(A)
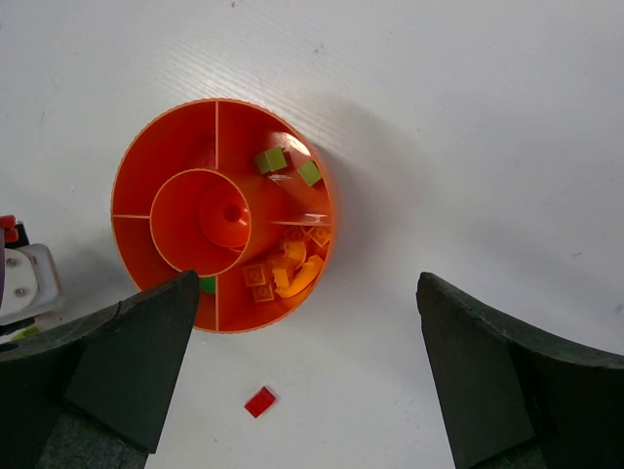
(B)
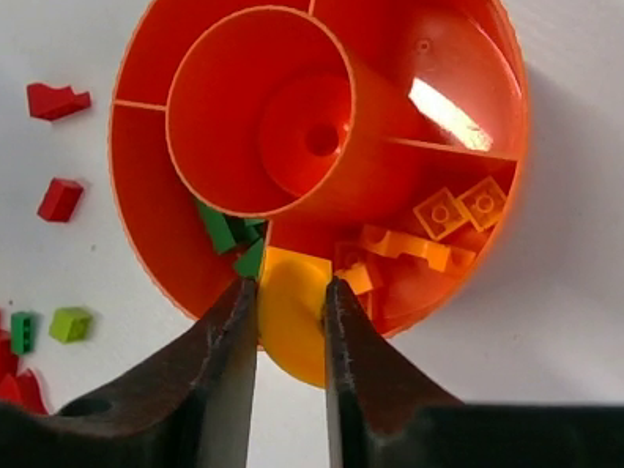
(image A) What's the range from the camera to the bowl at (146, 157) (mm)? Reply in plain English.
Approximately 260 mm.
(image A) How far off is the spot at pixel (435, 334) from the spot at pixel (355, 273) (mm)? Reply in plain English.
Just about 203 mm.
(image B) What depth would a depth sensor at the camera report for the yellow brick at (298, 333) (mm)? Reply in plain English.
145 mm from the camera.
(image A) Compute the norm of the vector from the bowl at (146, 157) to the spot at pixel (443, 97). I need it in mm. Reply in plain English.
Around 227 mm.
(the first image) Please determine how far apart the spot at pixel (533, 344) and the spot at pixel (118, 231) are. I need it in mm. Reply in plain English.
It comes to 252 mm.
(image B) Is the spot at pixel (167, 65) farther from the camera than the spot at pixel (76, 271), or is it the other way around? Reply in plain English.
The spot at pixel (76, 271), I'd say.
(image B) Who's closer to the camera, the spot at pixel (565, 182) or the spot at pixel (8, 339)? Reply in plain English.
The spot at pixel (565, 182) sits closer.
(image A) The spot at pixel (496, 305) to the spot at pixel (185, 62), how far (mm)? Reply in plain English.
~334 mm
